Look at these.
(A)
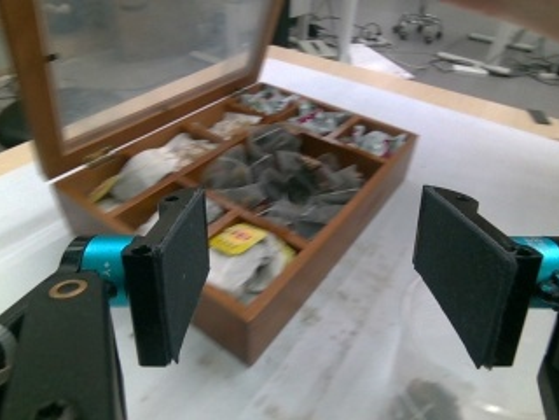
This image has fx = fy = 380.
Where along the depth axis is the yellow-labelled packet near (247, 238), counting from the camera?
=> 0.245 m
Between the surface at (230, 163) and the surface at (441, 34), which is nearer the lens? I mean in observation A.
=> the surface at (230, 163)
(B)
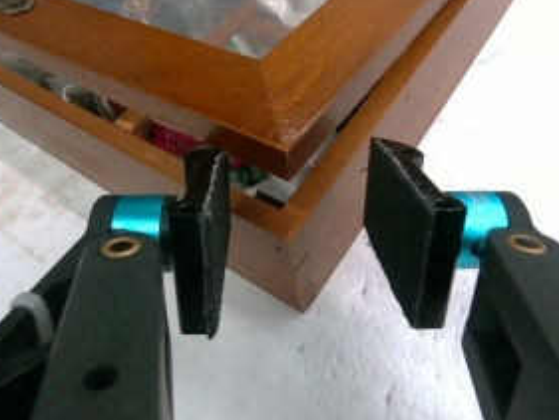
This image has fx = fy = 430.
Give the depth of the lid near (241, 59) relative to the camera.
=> 0.112 m
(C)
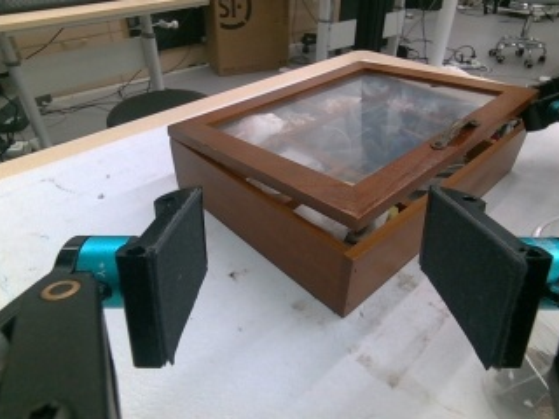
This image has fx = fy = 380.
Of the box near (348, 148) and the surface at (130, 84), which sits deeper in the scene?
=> the surface at (130, 84)
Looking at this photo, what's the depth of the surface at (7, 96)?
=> 2.262 m
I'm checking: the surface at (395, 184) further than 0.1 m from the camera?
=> yes
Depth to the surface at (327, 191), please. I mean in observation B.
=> 0.106 m
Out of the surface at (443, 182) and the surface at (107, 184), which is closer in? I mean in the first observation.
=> the surface at (107, 184)
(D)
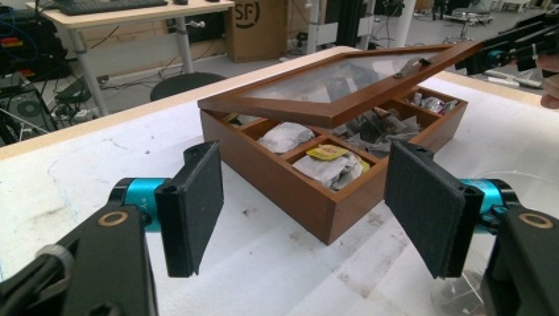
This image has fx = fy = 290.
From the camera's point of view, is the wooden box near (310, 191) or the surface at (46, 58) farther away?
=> the surface at (46, 58)
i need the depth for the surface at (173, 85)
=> 1.077 m
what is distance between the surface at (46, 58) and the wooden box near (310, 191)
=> 2.763 m
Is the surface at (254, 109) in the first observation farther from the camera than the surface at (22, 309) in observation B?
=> yes
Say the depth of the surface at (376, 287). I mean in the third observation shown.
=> 0.245 m
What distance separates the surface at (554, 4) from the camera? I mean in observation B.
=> 0.214 m
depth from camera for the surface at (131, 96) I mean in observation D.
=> 2.028 m
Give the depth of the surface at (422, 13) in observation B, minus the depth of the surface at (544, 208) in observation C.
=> -0.203 m
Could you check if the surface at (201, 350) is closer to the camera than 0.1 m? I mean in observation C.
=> no
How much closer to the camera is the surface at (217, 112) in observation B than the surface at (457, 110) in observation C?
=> 0.234 m
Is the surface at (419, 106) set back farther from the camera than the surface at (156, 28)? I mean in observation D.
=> no
